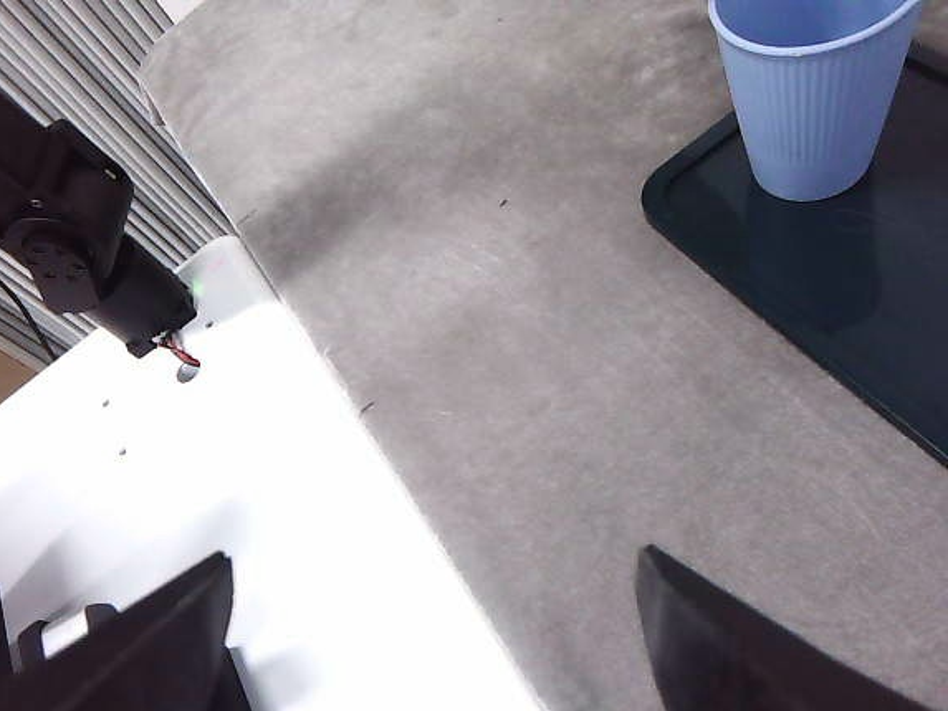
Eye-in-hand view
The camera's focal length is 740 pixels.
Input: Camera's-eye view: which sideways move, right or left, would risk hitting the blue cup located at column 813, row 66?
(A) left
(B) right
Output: B
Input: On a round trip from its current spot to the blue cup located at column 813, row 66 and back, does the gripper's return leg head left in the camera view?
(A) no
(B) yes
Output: B
